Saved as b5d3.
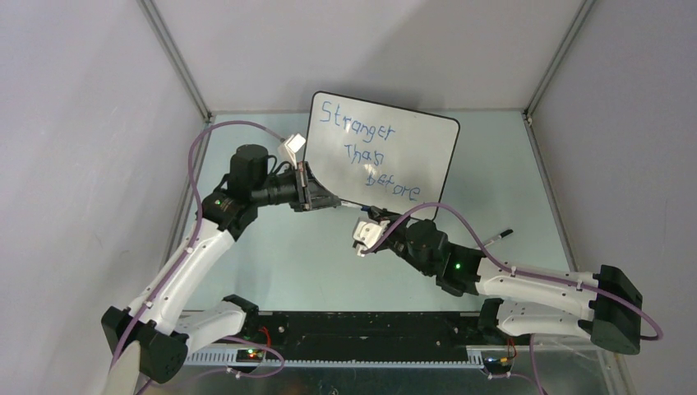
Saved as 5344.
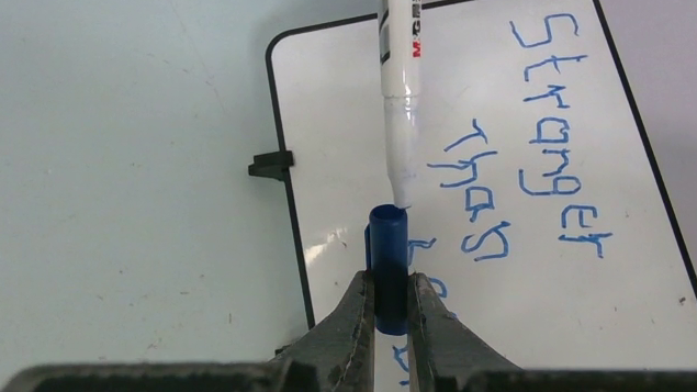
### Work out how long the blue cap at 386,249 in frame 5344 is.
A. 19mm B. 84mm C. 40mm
C

